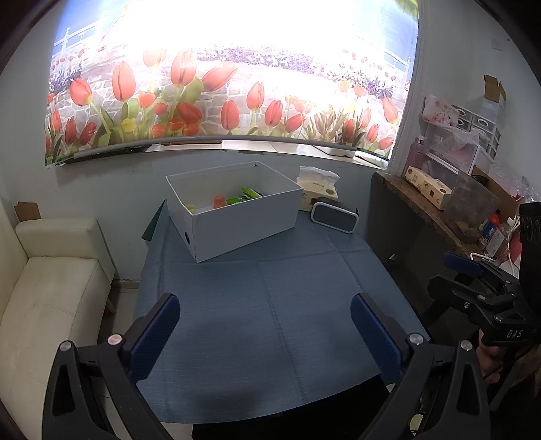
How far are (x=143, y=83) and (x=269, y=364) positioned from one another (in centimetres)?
76.0

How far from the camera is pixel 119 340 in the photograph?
0.061 metres

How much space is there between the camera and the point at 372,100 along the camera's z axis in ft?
2.093

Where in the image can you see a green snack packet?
(245, 196)

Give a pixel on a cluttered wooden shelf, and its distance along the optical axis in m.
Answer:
(440, 210), 0.608 m

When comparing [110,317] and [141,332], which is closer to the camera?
[141,332]

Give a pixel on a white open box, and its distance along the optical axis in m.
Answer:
(243,223), 0.437 m

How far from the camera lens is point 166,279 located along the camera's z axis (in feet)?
1.208

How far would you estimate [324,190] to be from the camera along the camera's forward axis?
2.010ft

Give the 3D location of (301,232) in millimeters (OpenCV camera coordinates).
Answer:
(94, -4, 557)

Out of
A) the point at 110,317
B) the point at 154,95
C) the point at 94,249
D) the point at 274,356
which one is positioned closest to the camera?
the point at 274,356

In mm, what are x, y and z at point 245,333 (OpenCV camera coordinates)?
(-35, 163, 313)

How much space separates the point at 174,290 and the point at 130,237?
60.6cm

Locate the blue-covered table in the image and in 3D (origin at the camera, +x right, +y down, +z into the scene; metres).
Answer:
[271,322], at (0.007, 0.152, 0.337)

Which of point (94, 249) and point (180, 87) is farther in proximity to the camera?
point (94, 249)

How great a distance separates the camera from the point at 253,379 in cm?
25.1

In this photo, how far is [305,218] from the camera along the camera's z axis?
2.020 ft

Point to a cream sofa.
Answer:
[51,288]

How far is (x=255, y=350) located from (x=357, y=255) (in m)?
0.362

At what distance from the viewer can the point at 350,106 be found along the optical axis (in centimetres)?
64.3

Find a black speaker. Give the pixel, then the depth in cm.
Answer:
(334,217), 57.4 cm

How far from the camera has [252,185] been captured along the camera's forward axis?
648mm

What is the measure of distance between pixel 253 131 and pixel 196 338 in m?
0.615
